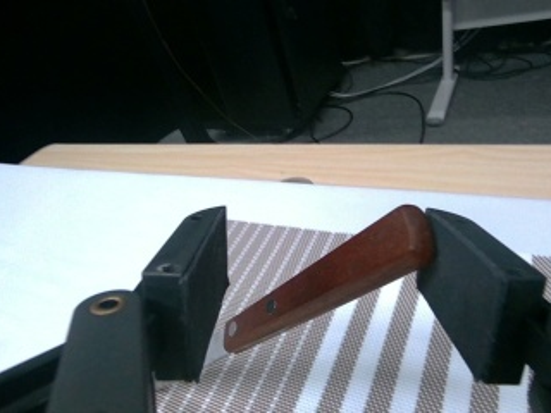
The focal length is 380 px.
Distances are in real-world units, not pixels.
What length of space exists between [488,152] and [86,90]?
1371mm

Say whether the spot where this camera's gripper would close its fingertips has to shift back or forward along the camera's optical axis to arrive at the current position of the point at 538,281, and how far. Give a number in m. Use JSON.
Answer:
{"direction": "back", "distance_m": 0.047}

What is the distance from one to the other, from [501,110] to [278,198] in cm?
157.5

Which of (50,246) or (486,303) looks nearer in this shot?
(486,303)

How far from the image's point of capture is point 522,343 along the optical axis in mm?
69

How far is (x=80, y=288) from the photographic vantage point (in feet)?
1.051

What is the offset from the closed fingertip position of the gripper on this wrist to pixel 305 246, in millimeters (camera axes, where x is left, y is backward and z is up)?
(-10, -168, -24)

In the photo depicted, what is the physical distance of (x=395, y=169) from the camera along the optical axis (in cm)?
35.3

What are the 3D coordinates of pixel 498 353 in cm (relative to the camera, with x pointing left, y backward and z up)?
(-4.3, -7.0, -2.8)

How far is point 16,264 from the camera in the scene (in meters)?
0.379

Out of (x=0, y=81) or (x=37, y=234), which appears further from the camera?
(x=0, y=81)

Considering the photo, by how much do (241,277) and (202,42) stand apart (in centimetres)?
139.2

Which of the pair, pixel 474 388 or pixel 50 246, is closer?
pixel 474 388

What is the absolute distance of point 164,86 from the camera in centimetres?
155.2

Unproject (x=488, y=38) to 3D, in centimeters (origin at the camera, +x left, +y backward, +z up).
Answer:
(-111.0, -190.4, 87.6)

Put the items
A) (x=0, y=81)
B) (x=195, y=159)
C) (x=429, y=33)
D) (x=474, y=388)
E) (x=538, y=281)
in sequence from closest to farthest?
1. (x=538, y=281)
2. (x=474, y=388)
3. (x=195, y=159)
4. (x=0, y=81)
5. (x=429, y=33)

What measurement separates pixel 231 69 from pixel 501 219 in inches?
56.26

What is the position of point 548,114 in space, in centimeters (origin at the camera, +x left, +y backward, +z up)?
(-107.8, -143.3, 36.4)

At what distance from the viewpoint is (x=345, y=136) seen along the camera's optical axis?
1655 mm

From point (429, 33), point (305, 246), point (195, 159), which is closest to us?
point (305, 246)

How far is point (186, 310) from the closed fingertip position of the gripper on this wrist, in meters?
0.050

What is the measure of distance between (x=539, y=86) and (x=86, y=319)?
1.997m

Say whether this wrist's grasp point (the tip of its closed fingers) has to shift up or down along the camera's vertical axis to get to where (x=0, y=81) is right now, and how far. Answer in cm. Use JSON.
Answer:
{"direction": "up", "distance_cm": 37.0}

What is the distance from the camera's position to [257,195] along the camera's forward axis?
13.73 inches

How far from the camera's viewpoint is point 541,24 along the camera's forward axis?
69.77 inches

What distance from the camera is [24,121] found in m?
1.173

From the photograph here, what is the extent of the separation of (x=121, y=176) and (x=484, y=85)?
179.6 cm
